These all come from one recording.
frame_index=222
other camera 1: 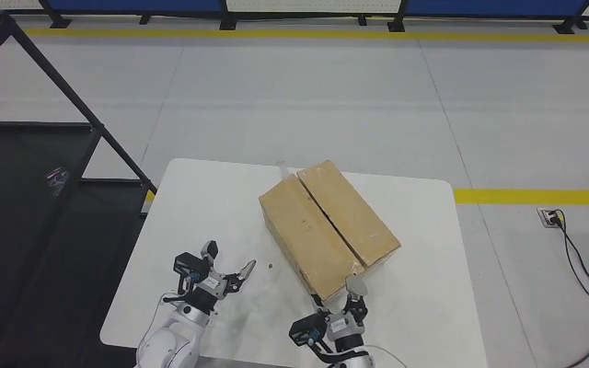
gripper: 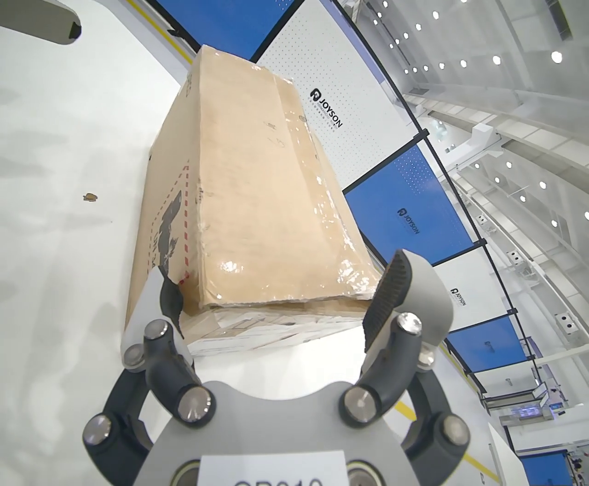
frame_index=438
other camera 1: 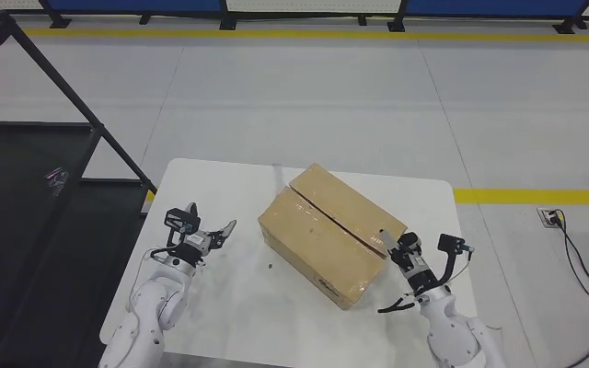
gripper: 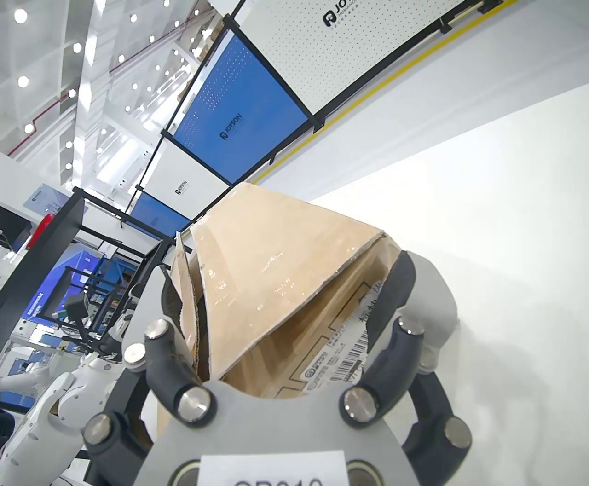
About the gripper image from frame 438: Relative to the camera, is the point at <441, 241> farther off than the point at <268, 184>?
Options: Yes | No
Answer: No
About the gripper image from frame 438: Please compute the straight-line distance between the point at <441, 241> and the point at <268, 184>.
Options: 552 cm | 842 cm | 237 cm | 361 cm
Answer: 237 cm
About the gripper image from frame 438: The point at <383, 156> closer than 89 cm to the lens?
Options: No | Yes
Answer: No
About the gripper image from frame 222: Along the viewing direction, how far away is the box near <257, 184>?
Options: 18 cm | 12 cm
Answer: 18 cm
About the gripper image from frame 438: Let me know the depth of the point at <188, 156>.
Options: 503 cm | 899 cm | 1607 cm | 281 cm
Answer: 281 cm
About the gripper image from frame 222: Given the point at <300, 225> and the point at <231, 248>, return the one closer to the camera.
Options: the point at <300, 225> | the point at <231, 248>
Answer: the point at <231, 248>
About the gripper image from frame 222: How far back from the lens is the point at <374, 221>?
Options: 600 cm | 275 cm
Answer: 275 cm
